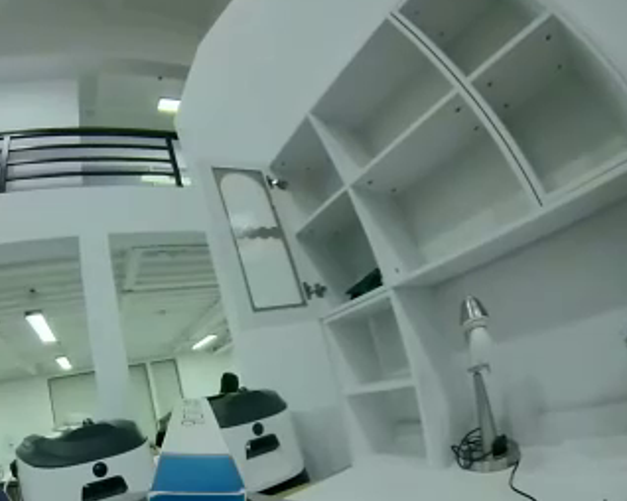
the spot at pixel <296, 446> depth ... 44 inches.
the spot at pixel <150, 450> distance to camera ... 32 inches.
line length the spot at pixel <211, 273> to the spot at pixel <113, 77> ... 106 inches.
